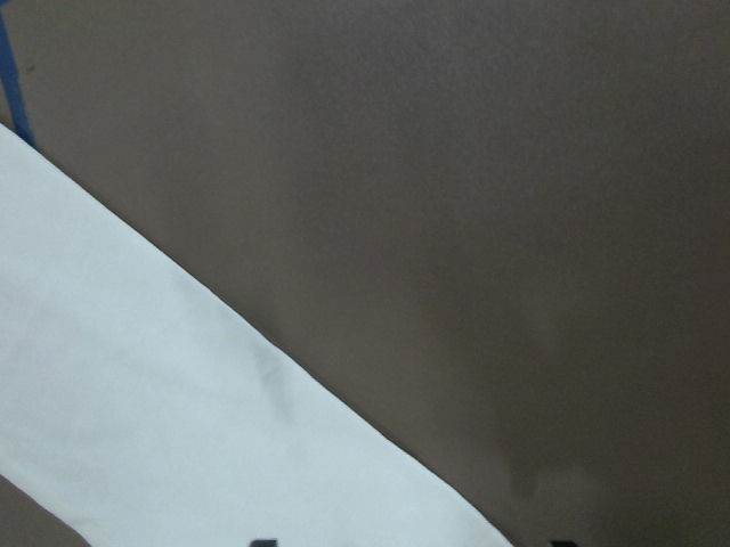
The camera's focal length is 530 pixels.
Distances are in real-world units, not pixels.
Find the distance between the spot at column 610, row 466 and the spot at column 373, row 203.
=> 12 centimetres
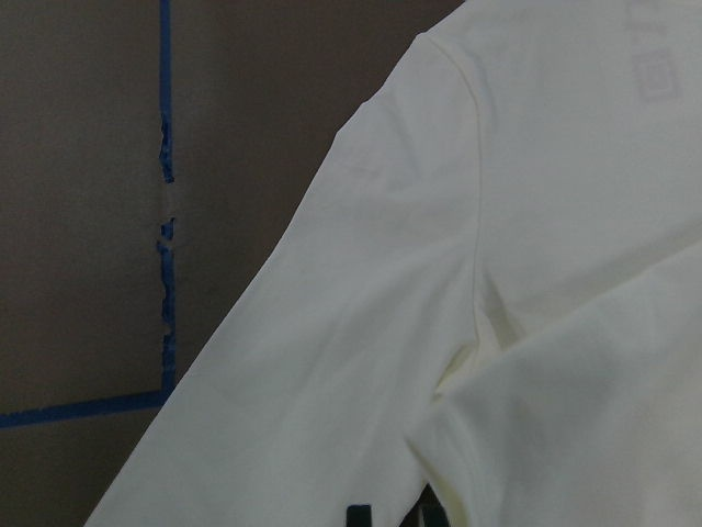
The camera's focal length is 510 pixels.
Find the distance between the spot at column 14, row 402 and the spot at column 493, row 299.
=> 33 centimetres
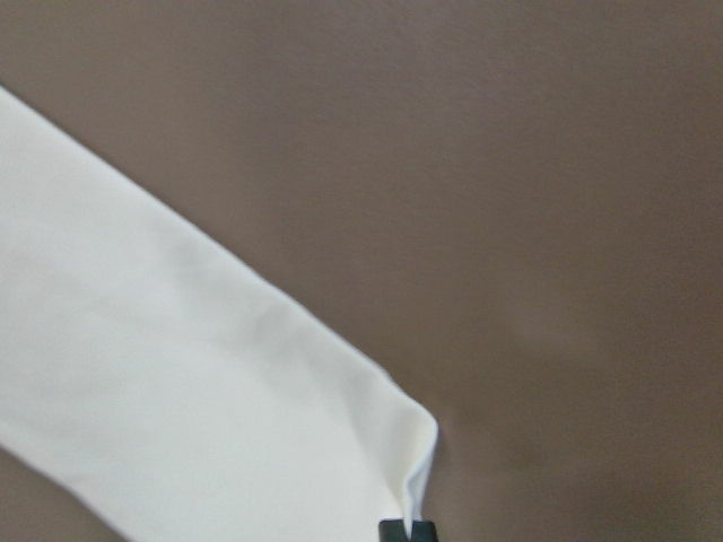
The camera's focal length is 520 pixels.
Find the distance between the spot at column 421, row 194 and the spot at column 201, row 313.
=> 9 centimetres
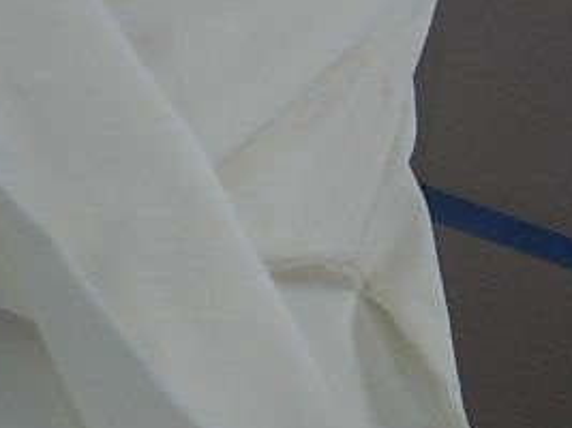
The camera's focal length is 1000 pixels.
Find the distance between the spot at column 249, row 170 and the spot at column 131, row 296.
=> 5 centimetres
